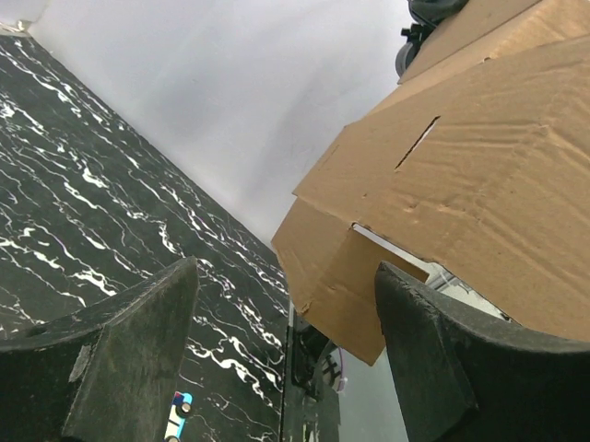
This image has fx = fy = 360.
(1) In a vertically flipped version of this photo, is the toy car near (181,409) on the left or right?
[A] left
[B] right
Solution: A
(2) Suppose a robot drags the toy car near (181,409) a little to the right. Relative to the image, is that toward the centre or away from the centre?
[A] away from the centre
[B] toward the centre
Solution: B
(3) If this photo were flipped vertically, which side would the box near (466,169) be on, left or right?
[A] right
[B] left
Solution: A
